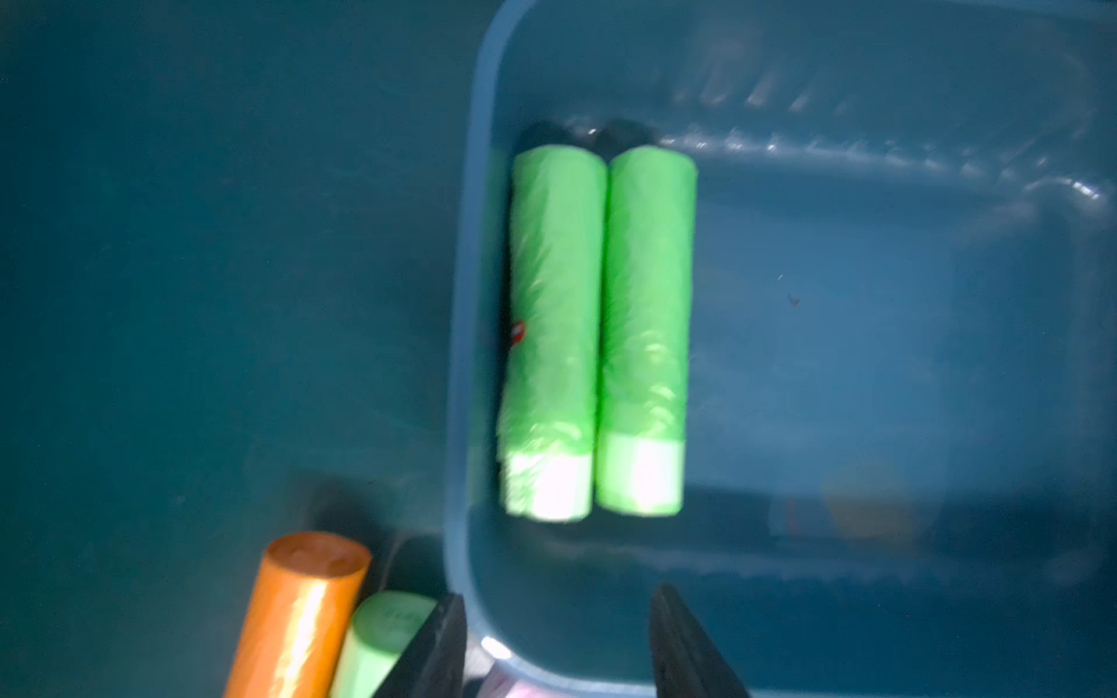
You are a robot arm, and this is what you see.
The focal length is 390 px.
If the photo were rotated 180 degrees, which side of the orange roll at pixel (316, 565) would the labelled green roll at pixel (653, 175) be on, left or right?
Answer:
left
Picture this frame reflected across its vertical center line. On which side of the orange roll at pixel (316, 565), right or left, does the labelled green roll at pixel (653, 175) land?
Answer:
left
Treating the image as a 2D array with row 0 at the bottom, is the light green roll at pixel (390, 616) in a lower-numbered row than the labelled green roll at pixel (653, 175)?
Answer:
yes
